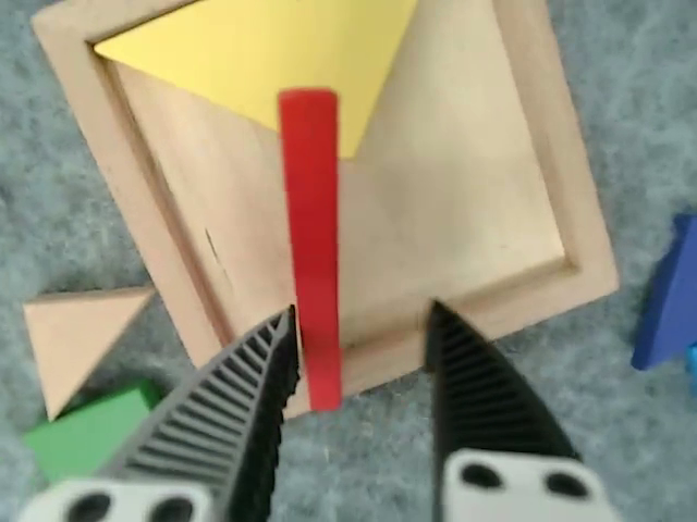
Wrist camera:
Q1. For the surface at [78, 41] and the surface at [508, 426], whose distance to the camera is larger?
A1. surface at [78, 41]

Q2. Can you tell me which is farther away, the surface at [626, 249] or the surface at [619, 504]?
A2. surface at [619, 504]

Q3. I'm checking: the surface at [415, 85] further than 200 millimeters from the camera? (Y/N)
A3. N.

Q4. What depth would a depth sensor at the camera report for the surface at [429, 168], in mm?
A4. 128

